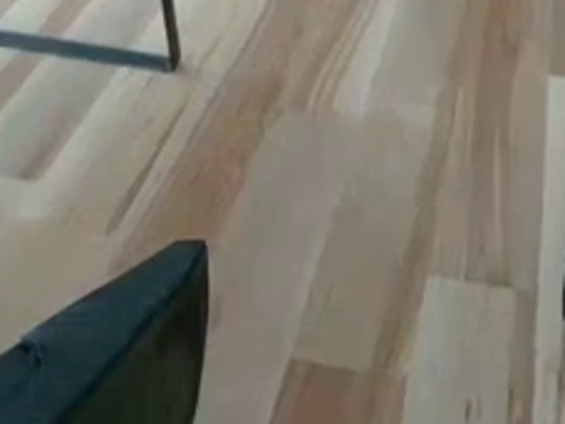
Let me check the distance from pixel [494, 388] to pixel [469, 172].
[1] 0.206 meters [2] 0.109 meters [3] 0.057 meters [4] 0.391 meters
[2] 0.109 meters
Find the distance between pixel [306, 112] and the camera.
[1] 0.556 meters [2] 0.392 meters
[2] 0.392 meters
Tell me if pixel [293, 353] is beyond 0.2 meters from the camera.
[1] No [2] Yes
[2] Yes
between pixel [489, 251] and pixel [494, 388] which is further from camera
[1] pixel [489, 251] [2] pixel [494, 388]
[1] pixel [489, 251]
